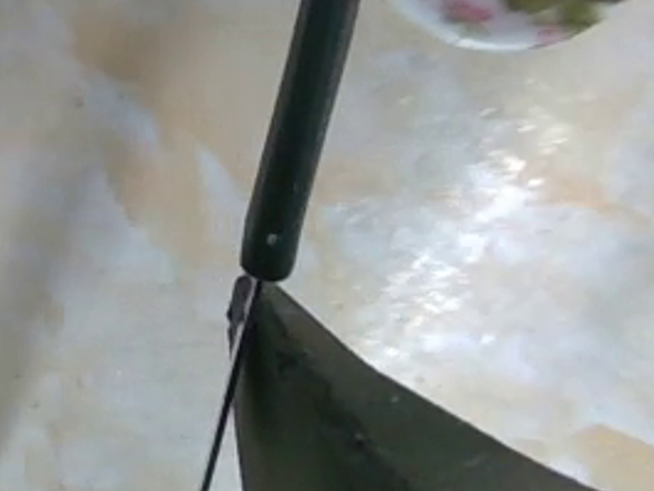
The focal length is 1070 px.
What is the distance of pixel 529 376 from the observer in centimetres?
21.5

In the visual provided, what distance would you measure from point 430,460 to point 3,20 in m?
0.115

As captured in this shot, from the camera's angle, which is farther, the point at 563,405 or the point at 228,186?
the point at 563,405

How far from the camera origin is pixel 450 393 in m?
0.213

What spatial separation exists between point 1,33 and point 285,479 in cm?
10.1

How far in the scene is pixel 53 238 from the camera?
0.616ft

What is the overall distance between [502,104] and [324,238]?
0.124 feet

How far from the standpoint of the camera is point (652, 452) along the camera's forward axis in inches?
8.88

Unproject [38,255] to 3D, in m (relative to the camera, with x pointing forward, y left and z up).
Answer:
(0.188, 0.052, -0.002)

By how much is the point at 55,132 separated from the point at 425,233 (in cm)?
6.9

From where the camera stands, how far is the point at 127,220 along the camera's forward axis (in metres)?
0.189

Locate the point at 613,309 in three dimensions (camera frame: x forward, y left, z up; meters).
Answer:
(0.213, -0.050, -0.011)

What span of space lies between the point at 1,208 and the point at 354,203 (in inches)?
2.47

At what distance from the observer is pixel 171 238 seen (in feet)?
0.630

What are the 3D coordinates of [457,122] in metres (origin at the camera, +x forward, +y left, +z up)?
(0.194, -0.021, 0.022)

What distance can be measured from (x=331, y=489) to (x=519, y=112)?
11.6 cm

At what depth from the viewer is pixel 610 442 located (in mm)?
223

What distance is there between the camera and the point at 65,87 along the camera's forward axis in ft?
0.585

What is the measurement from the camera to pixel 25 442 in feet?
0.662
